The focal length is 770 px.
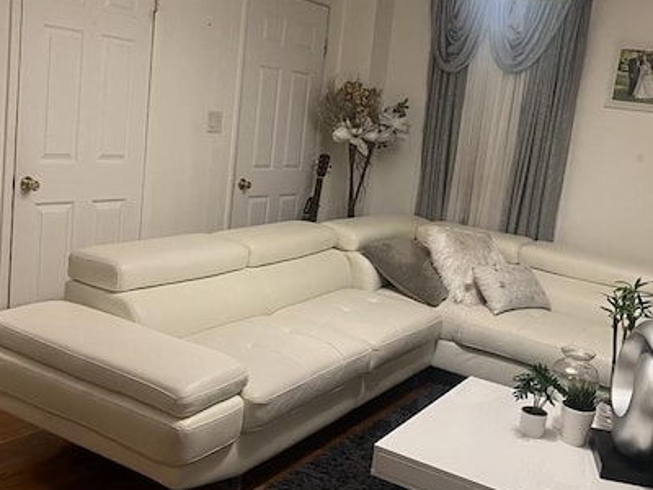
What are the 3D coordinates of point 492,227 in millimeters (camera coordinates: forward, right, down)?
(4683, 1019, -106)

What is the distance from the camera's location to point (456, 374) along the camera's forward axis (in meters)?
3.96

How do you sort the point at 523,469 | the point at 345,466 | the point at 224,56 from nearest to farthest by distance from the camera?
1. the point at 523,469
2. the point at 345,466
3. the point at 224,56

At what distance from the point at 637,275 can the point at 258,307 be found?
1.97 metres

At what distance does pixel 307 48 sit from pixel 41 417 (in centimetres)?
284

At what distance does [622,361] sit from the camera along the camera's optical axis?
2.48m

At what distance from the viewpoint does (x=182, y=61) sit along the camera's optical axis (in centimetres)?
388

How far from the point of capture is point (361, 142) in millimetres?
4688

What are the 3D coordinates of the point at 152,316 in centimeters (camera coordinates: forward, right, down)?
(291, -65, 27)

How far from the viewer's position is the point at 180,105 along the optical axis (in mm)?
3940

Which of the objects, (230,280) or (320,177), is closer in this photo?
(230,280)

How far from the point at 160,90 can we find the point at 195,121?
0.30 m

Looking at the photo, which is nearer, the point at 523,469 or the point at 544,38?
the point at 523,469

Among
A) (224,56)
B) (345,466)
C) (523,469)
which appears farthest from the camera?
(224,56)

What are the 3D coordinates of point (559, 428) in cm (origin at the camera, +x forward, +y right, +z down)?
(264, 80, 63)

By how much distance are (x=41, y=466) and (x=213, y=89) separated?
7.01 ft

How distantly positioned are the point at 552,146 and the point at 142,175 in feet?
7.55

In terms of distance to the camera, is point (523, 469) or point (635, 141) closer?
point (523, 469)

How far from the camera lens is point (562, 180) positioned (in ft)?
14.5

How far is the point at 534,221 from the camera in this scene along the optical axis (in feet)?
14.7

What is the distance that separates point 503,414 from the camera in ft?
9.05

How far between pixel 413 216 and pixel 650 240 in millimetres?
1417

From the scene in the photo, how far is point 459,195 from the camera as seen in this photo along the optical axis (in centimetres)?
479
